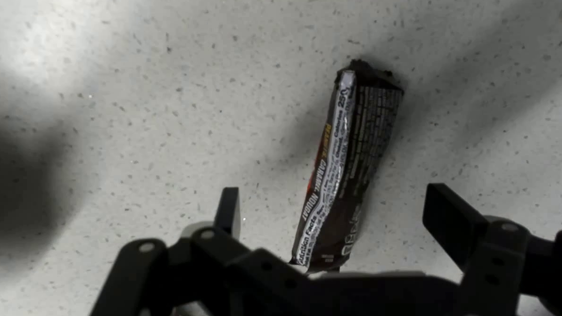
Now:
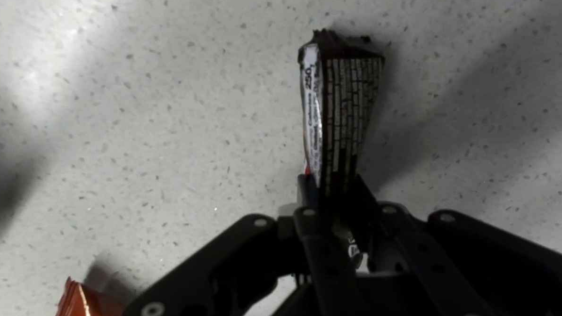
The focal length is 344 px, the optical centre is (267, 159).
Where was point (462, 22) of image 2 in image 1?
[459, 64]
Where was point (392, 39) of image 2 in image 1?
[401, 77]
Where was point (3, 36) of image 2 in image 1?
[70, 71]
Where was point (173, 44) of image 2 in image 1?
[217, 79]
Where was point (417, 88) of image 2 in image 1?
[421, 118]
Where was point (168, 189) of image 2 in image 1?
[204, 201]
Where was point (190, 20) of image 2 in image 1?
[233, 60]
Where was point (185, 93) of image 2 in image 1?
[225, 121]
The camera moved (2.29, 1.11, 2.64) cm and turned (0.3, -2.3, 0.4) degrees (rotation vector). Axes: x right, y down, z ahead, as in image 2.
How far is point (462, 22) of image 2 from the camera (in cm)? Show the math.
Same point in image 1: (459, 64)
Lens distortion: small
With the camera's turn undone = (459, 64) rotated by (-0.3, 2.3, -0.4) degrees = (477, 62)
Parallax in y = 62 − 22 = 40 px
Pixels from centre = 62 − 159 = -97 px
Depth = (focal length × move down − pixels from centre × move ahead) / parallax = (344 × 1.11 − (-97) × 2.64) / 40 = (381.84 − (-256.08)) / 40 = 637.92 / 40 = 15.9 cm
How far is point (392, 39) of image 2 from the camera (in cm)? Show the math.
Same point in image 1: (401, 77)
Lens distortion: small
With the camera's turn undone = (401, 77) rotated by (-0.3, 2.3, -0.4) degrees = (416, 77)
Parallax in y = 77 − 39 = 38 px
Pixels from centre = 77 − 159 = -82 px
Depth = (focal length × move down − pixels from centre × move ahead) / parallax = (344 × 1.11 − (-82) × 2.64) / 38 = (381.84 − (-216.48)) / 38 = 598.32 / 38 = 15.7 cm
